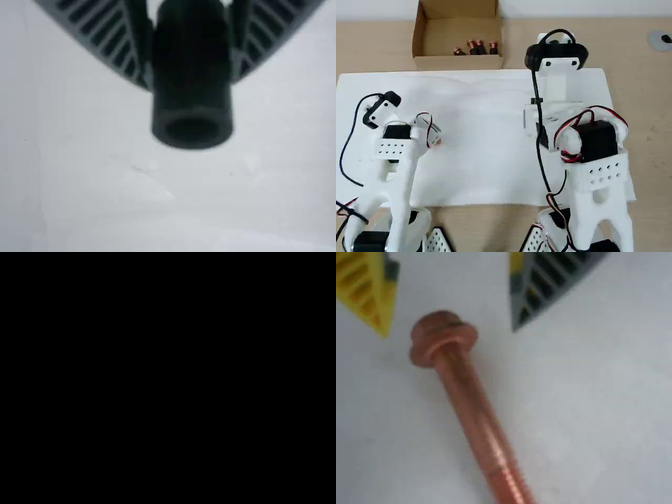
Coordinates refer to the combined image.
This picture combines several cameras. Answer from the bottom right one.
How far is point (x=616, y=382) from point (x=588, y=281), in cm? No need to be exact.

Best guess: 7 centimetres.

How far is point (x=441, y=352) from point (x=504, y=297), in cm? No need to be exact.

Best guess: 6 centimetres.

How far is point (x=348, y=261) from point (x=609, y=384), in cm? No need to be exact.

Best guess: 17 centimetres.

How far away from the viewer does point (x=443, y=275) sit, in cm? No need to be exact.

I'd estimate 14 centimetres.

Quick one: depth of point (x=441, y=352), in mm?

It's 119 millimetres away.

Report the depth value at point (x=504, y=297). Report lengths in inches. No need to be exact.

That's 6 inches.

